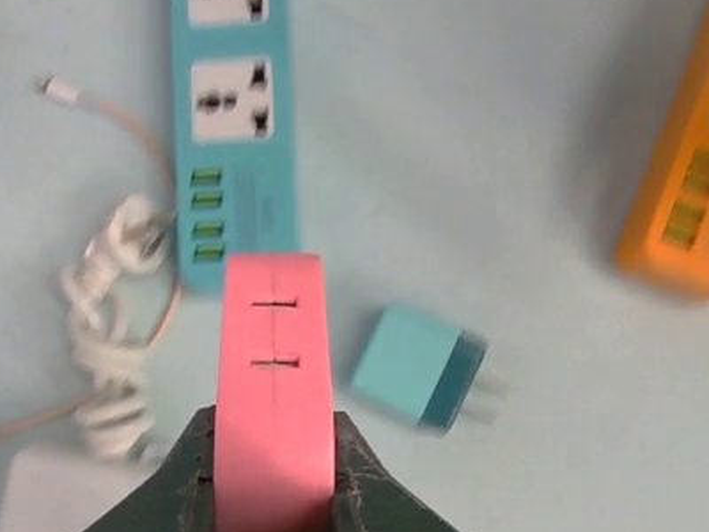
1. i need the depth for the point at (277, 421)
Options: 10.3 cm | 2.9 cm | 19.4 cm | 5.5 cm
10.3 cm
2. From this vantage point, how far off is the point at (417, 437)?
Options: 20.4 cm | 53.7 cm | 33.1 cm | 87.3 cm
33.1 cm
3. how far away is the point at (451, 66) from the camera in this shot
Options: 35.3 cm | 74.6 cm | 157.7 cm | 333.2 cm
35.3 cm
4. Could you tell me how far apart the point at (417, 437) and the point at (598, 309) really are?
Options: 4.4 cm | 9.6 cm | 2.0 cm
9.6 cm
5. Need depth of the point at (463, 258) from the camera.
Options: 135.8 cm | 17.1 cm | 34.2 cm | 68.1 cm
34.2 cm
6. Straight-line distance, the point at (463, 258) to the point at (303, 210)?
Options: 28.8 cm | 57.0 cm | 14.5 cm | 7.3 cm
7.3 cm
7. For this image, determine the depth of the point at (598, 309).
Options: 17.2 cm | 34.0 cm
34.0 cm
